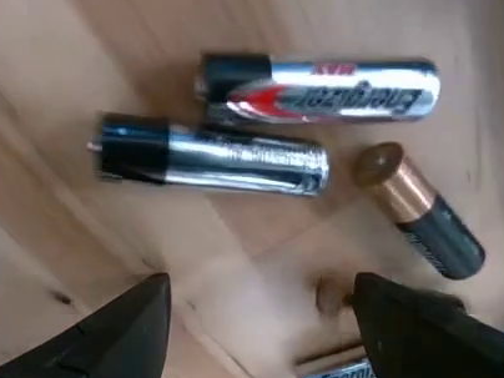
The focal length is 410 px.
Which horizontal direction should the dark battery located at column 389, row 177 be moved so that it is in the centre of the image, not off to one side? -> Left
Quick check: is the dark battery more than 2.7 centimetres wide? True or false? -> False
